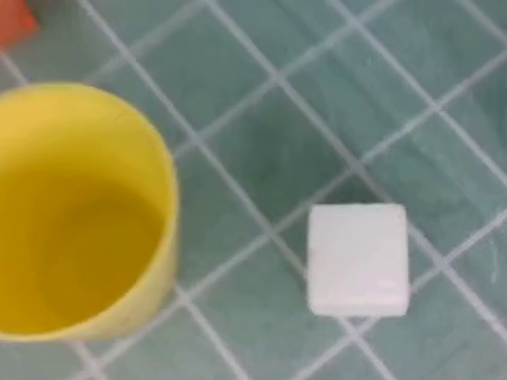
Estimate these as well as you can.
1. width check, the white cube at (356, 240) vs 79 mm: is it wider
No
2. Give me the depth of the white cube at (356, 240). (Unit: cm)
About 32.1 cm
